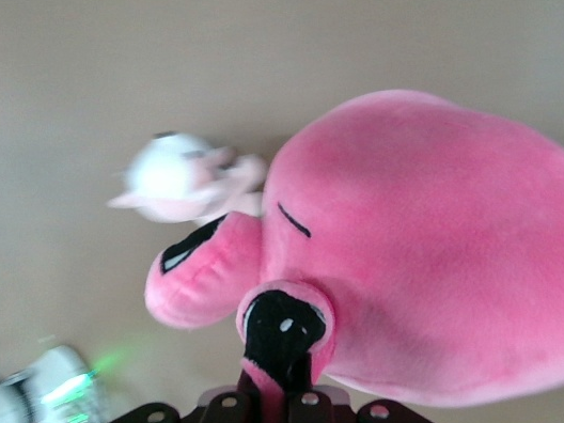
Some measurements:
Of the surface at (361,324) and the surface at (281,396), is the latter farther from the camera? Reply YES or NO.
NO.

